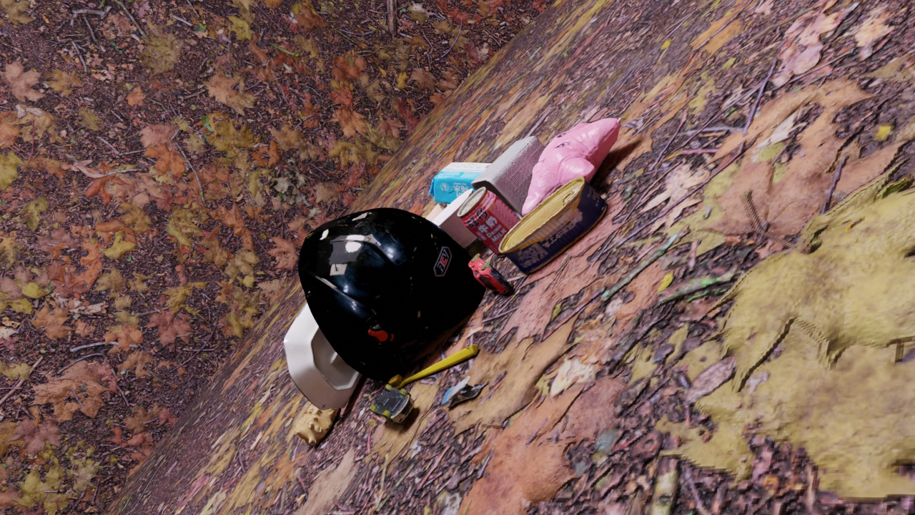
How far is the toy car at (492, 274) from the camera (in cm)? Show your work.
Endpoints: (471, 259), (509, 294)
True size ≈ 7.2 cm
Size in the image = √((509 - 471)² + (294 - 259)²) = 52 px
Focal length ≈ 660 px
Depth = focal length · true size / size in the image = 660 · 7.2 / 52 = 91.4 cm
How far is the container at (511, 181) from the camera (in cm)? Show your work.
Endpoints: (534, 135), (497, 196)
True size ≈ 11.7 cm
Size in the image = √((534 - 497)² + (196 - 135)²) = 71 px
Depth = focal length · true size / size in the image = 660 · 11.7 / 71 = 108.8 cm
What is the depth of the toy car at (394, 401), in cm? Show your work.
Endpoints: (404, 389), (385, 417)
True size ≈ 4.5 cm
Size in the image = √((404 - 385)² + (417 - 389)²) = 34 px
Depth = focal length · true size / size in the image = 660 · 4.5 / 34 = 87.4 cm
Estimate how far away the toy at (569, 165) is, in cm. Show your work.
Endpoints: (523, 215), (620, 119)
True size ≈ 19.8 cm
Size in the image = √((620 - 523)² + (215 - 119)²) = 136 px
Depth = focal length · true size / size in the image = 660 · 19.8 / 136 = 96.1 cm
